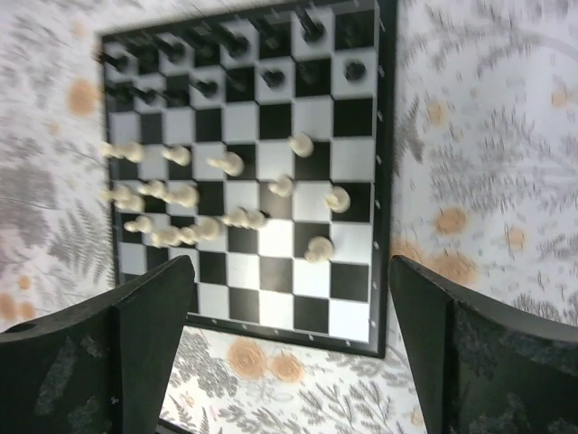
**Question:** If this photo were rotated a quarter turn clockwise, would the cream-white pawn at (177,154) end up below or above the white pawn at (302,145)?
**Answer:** above

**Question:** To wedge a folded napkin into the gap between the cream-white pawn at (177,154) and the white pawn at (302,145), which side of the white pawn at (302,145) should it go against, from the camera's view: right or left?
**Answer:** left

